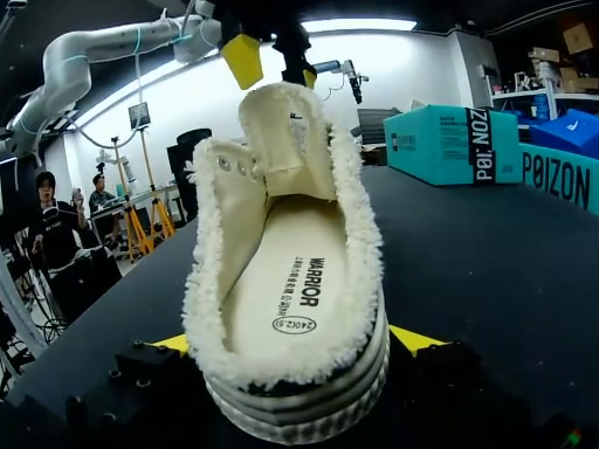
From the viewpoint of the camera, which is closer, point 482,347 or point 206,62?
point 482,347

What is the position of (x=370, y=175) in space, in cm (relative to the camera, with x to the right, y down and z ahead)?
(16.9, -11.7, 56.5)

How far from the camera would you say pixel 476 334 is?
0.091 metres

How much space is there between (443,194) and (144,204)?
3929 millimetres

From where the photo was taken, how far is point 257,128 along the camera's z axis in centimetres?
16.1

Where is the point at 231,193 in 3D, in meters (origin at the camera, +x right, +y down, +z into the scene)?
(-0.038, -0.018, 0.134)

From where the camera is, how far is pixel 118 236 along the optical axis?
314.7 cm

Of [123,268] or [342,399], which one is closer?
[342,399]

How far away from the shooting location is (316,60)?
2.986 metres

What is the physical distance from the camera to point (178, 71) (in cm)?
305.2

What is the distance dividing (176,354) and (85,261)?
127.8 centimetres

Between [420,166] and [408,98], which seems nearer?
[420,166]

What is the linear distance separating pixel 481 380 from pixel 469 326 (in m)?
0.061

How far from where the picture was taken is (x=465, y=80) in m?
2.778

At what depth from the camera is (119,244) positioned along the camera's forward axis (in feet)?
10.256

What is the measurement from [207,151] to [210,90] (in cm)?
387.2

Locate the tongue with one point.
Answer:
(284, 135)

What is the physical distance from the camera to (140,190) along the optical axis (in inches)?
134.36
